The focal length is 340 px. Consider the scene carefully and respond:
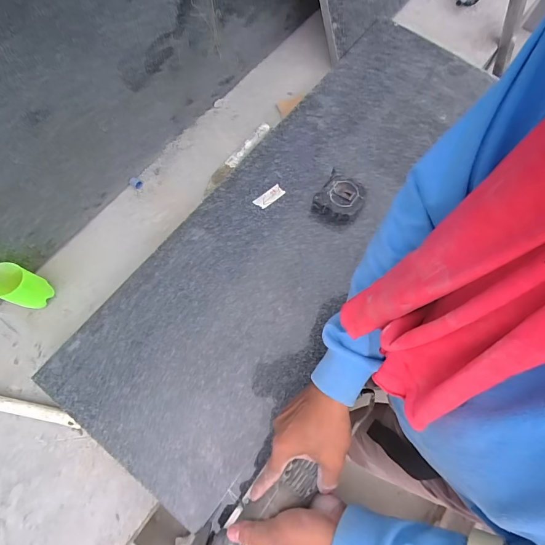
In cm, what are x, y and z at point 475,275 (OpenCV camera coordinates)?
(11.9, 0.2, 20.1)

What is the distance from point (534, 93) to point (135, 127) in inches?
23.95

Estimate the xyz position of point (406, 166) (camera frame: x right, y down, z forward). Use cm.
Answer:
(26.8, -21.2, 68.5)

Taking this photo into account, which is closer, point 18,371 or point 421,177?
point 421,177

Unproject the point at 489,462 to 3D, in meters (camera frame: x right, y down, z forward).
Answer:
(0.153, 0.134, 0.241)

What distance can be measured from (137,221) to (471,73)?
809mm

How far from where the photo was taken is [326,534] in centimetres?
35.3

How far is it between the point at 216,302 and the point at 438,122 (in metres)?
0.60

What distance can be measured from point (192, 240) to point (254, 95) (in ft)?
1.31

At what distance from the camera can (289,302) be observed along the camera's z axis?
58.3 centimetres

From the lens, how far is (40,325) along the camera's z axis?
0.61m

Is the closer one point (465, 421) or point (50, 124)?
point (465, 421)

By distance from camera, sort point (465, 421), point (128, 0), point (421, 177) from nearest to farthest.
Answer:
point (465, 421) → point (421, 177) → point (128, 0)

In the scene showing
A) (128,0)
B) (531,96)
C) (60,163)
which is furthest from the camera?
(60,163)

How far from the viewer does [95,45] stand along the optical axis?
0.48 metres

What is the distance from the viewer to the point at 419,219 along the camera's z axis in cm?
32.5

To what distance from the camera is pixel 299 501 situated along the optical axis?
39.6 centimetres

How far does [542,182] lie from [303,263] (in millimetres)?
449

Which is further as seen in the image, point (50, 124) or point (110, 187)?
point (110, 187)

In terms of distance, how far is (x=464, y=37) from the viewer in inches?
34.39

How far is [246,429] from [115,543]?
25.1 cm

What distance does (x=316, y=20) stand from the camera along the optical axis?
87.8cm

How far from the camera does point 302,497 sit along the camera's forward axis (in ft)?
1.30
